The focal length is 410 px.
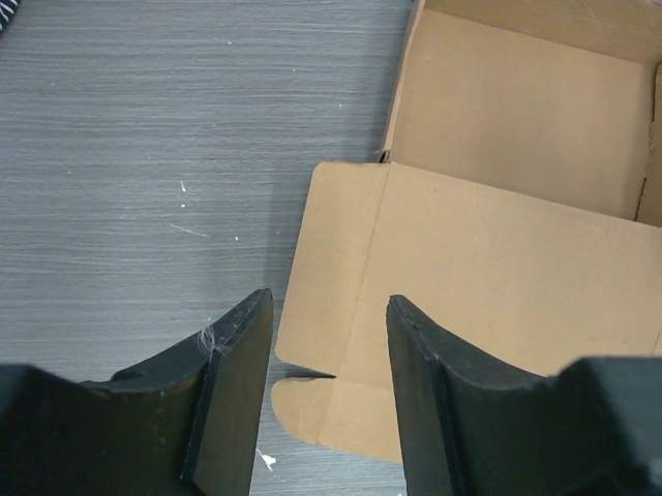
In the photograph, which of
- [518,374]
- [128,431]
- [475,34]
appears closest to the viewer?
[128,431]

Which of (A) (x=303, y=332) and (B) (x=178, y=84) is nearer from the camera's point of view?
(A) (x=303, y=332)

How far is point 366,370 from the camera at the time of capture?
13.47 inches

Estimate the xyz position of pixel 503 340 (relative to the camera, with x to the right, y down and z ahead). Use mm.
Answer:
(140, 74, 329)

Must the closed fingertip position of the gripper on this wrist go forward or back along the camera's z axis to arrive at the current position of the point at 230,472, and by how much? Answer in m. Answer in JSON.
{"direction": "back", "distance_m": 0.058}

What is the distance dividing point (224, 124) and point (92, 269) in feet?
0.565

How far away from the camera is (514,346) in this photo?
330 mm

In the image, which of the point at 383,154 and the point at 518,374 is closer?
the point at 518,374

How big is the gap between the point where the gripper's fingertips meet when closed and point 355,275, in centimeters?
16.6

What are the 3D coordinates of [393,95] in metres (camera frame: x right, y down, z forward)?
(0.055, -0.137, 0.358)

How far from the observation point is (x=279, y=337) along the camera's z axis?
317 millimetres

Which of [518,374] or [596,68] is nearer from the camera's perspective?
[518,374]

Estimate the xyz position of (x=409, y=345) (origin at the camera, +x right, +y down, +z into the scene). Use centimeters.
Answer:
(2.0, 2.5, 10.5)

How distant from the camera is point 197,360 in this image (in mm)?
84

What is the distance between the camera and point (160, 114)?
367 millimetres

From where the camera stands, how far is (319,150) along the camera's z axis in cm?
37.1

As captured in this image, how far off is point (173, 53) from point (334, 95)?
156mm

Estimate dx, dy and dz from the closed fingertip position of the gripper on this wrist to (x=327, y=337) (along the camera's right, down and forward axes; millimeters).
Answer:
(-1, 54, 178)

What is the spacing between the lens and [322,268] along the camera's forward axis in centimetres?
30.9

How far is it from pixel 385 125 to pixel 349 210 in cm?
11.8

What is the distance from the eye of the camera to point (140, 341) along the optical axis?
341 millimetres

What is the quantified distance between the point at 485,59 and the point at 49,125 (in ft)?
1.352

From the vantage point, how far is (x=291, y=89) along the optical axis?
37.7 centimetres

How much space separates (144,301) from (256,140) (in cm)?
17.3

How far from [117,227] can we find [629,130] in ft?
1.602

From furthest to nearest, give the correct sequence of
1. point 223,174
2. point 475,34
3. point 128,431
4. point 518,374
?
point 475,34 → point 223,174 → point 518,374 → point 128,431

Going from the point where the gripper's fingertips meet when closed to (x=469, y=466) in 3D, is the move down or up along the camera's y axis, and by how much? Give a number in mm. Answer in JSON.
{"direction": "down", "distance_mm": 19}
